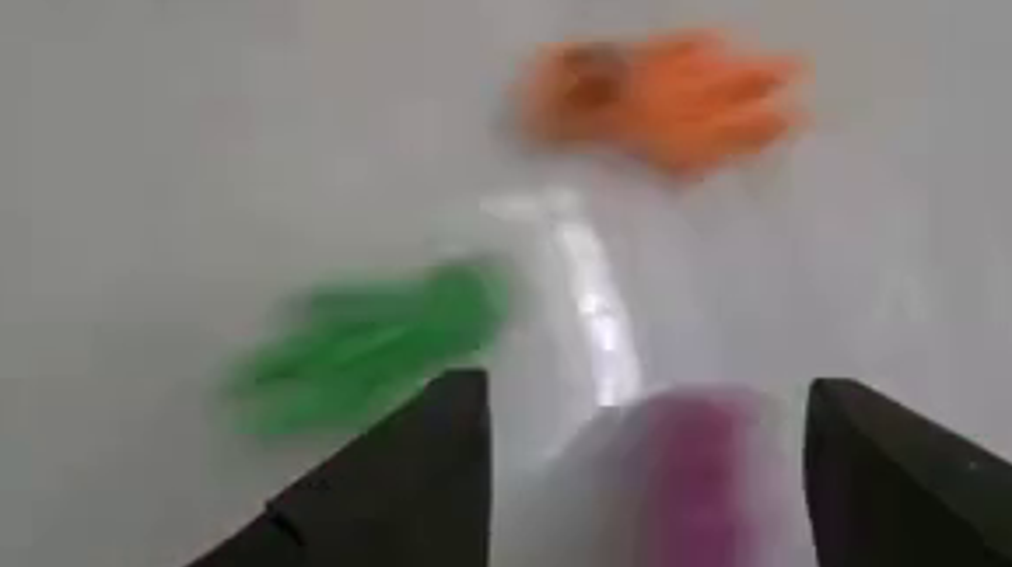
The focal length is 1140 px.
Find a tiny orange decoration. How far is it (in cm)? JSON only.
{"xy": [681, 99], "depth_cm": 14.3}
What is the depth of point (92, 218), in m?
0.13
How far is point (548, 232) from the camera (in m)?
0.14
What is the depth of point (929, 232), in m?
0.15
